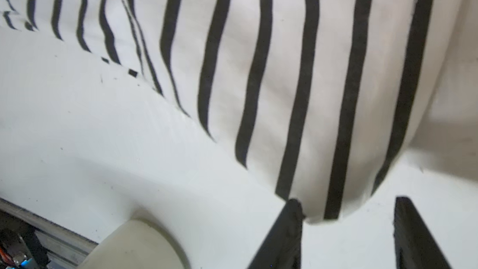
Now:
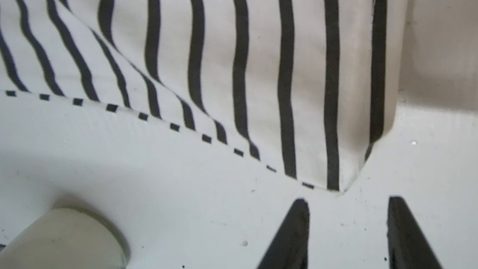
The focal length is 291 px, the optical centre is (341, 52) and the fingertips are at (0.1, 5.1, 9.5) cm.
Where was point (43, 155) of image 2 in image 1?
[122, 169]
